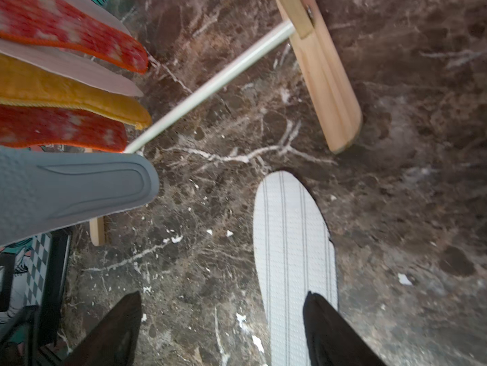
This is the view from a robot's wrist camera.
Input: My fingers vs the red-orange mottled insole at (66,123): how far apart, left to right?
Output: left 17.9 centimetres
Input: Depth to the red-orange mottled insole at (66,123), please.
Output: around 26.6 centimetres
